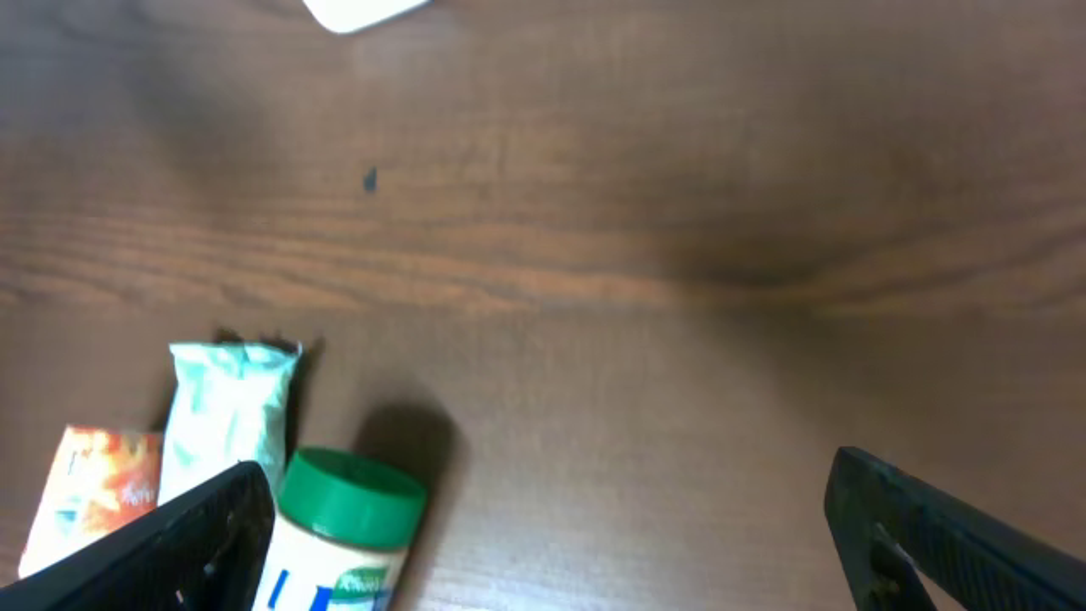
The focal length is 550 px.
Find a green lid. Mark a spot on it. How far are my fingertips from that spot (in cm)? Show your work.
Where the fingertips would meet: at (536, 505), depth: about 9.5 cm
Green lid: at (352, 499), depth: about 23.3 cm
Ahead = object depth - fingertip depth = 23.3 - 9.5 = 13.8 cm
Right of the fingertips: about -7.9 cm
Down from the fingertips: about 4.9 cm
Distance = sqrt(ahead^2 + right^2 + down^2) = sqrt(13.8^2 + (-7.9)^2 + 4.9^2) = 16.6 cm
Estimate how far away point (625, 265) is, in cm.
30.1
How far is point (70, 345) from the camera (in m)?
0.367
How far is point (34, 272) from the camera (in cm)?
39.0
